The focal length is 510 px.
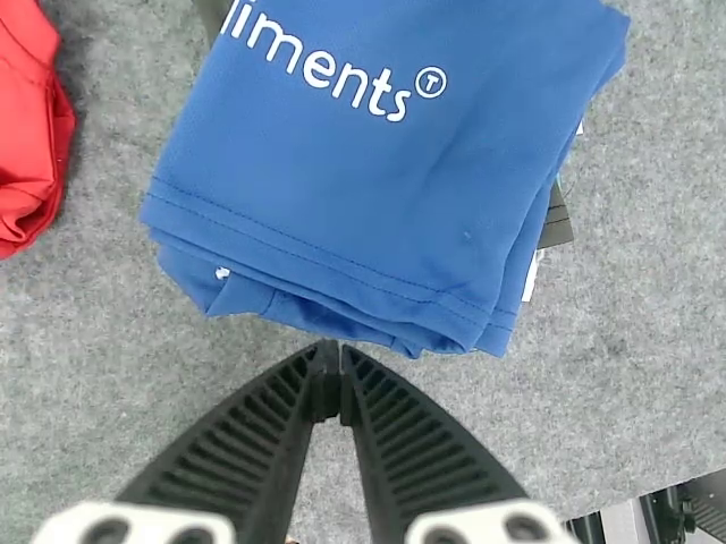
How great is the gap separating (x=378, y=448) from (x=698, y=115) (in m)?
0.33

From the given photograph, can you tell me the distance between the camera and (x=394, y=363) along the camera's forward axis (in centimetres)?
29.2

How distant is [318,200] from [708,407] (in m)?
0.30

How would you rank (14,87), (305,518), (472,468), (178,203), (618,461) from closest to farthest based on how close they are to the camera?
(472,468) < (178,203) < (14,87) < (305,518) < (618,461)

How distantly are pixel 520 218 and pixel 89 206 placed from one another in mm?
205

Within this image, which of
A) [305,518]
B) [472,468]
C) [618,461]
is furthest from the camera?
[618,461]

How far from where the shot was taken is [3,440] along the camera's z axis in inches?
10.01

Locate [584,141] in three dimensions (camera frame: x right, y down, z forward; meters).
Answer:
(0.125, -0.078, 0.305)

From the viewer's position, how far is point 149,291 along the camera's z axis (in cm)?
26.2

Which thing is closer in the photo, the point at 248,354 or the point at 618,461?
the point at 248,354

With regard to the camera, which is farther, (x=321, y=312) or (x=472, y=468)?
(x=321, y=312)

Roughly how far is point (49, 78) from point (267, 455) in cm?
23.4

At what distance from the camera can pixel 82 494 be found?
0.861 ft

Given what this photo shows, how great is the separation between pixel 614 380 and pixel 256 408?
0.28m

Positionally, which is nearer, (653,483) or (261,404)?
(261,404)

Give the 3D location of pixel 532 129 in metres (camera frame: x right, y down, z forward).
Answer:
(0.063, -0.057, 0.205)

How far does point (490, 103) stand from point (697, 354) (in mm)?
239

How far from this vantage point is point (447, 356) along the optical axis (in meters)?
0.30

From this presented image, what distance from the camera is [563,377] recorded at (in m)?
0.32

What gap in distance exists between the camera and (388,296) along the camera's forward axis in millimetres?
203

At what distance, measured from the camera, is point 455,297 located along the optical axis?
0.20m

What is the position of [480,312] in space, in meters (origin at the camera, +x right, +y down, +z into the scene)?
(0.041, 0.015, 0.197)

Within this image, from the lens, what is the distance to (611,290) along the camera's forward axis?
1.040ft
